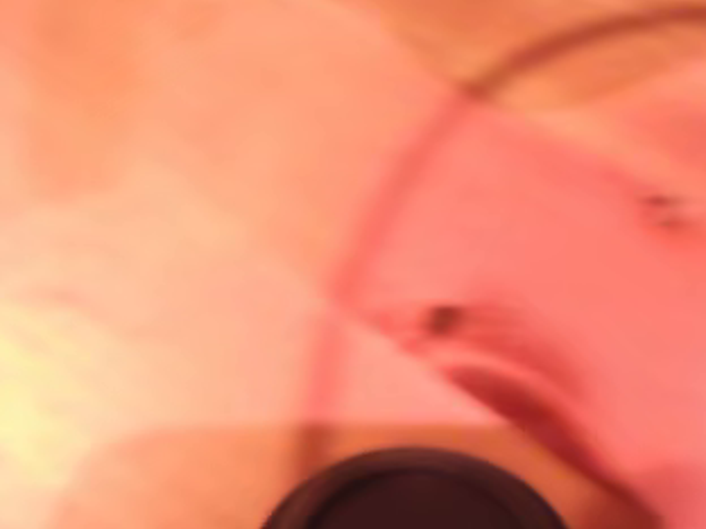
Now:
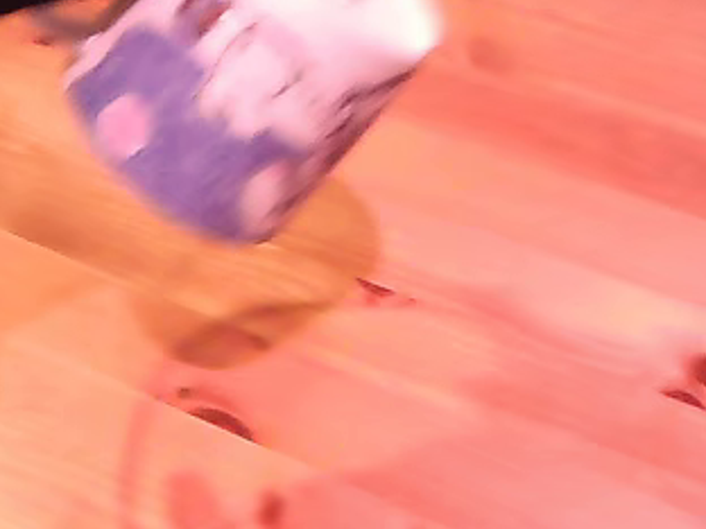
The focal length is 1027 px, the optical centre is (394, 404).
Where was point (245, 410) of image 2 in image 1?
[580, 371]
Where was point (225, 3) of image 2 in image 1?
out of view
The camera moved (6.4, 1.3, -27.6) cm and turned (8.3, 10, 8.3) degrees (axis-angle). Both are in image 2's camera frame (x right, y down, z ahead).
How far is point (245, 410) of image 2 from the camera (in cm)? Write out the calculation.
Match in image 1: (580, 371)
Lens distortion: small
With the camera's turn undone = (580, 371) rotated by (-8.3, -10, -8.3) degrees = (404, 506)
Shift in x = 404 - 245 = 159 px
Pixels from centre = 404 - 394 = 10 px
Depth = (focal length * move right - pixels from centre * move ahead) / shift = (1027 * 6.4 - 10 * (-27.6)) / 159 = (6572.8 - (-276)) / 159 = 6848.8 / 159 = 43.1 cm
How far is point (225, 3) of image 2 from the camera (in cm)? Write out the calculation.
Match in image 1: out of view, so can't triangulate
Depth ≈ 27.0 cm
